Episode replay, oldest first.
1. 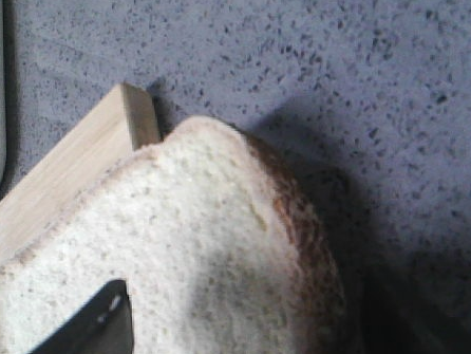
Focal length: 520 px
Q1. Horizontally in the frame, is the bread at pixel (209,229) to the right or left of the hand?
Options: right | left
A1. left

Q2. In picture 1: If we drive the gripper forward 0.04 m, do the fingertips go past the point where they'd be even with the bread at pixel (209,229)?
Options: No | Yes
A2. Yes

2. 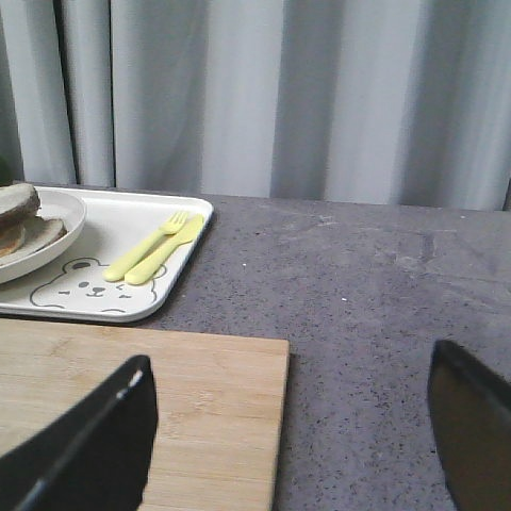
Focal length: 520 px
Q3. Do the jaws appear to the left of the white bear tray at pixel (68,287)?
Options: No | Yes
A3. No

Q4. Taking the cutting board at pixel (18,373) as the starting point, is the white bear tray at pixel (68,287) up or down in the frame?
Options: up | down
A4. up

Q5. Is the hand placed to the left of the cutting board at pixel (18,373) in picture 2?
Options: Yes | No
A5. No

